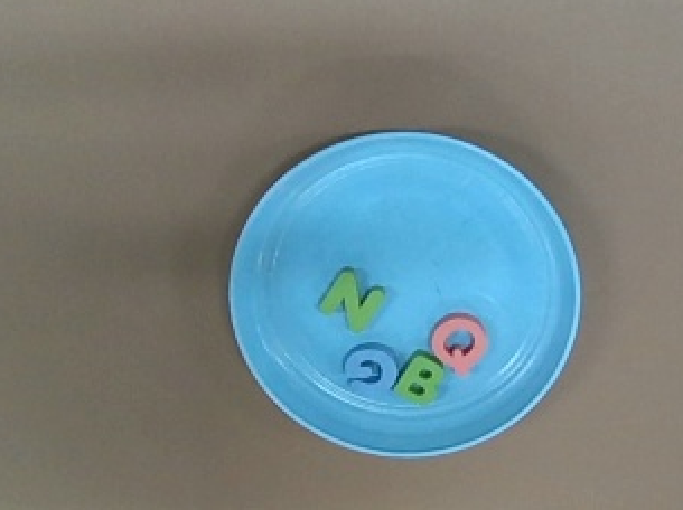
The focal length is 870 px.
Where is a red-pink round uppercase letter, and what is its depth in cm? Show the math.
Pixel: (460, 356)
Endpoints: (438, 323), (481, 360)
Size in pixels = √((481 − 438)² + (360 − 323)²) = 57 px
Physical size ≈ 3.4 cm
Depth = focal length × physical size / size in pixels = 870 × 3.4 / 57 = 51.9 cm
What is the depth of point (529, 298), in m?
0.51
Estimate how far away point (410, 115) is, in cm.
48.3
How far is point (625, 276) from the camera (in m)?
0.51
